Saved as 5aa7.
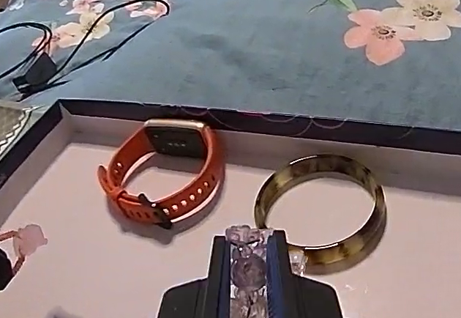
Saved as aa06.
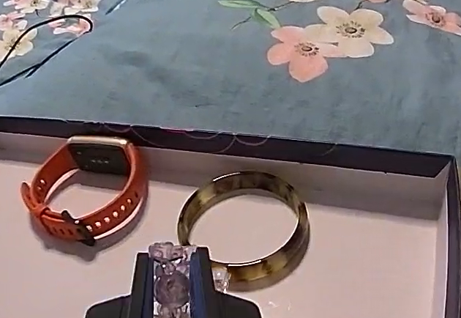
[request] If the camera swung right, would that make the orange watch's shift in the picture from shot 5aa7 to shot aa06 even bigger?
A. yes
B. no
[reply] A
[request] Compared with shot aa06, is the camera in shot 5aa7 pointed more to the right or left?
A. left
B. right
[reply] A
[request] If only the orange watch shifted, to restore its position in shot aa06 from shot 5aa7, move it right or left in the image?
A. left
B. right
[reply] A
